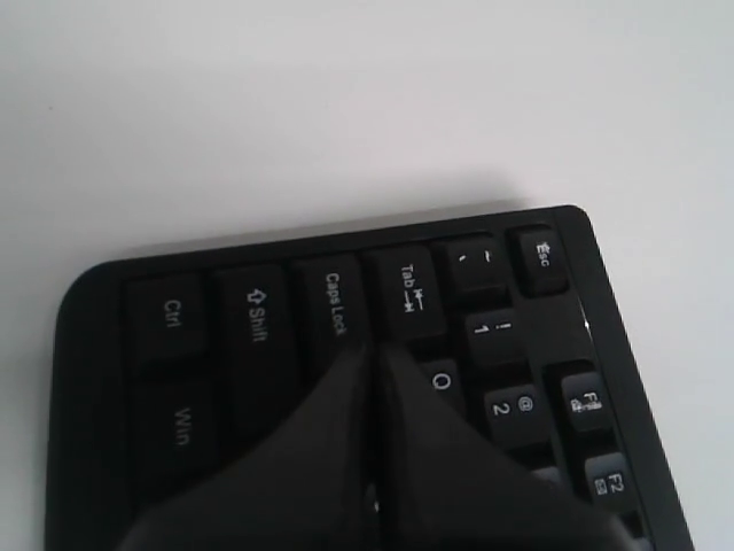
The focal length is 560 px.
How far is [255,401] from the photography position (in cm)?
12.6

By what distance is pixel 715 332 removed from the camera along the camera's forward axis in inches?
7.04

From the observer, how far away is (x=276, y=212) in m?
0.162

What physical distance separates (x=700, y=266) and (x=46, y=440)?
194mm

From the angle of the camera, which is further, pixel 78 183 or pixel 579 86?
pixel 579 86

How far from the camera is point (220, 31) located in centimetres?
17.6

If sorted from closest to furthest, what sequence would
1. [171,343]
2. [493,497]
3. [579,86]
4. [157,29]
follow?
[493,497]
[171,343]
[157,29]
[579,86]

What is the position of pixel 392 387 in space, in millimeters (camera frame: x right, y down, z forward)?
(4, 22, 94)

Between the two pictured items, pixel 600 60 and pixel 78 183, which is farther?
pixel 600 60

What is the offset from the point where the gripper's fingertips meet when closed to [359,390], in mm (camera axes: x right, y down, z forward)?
(-3, -11, -28)

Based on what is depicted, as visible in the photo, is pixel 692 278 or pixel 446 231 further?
pixel 692 278

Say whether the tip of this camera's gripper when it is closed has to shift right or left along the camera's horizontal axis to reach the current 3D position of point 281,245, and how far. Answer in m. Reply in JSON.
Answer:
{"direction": "left", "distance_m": 0.023}

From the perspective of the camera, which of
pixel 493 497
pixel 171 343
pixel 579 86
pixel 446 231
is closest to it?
pixel 493 497

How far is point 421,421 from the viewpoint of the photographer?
82 mm

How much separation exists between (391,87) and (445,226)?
0.189ft

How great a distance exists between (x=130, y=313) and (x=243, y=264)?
0.028 meters

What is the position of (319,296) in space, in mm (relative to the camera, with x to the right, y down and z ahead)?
(-11, 11, 135)

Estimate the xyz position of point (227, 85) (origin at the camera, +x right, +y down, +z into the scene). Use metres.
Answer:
(-0.042, -0.050, 0.171)

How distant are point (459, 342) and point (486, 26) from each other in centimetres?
11.9

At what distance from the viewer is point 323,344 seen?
13.2 centimetres

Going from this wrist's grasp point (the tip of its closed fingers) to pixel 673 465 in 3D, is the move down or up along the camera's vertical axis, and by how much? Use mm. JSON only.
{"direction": "down", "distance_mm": 27}

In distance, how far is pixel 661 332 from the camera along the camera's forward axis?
17.5 cm

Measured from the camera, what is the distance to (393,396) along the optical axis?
0.297 ft

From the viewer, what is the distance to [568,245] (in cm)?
15.5

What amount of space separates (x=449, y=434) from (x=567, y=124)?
0.145m

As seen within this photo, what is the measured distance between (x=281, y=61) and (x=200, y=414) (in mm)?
110

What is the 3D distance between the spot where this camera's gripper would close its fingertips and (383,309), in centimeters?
2.7
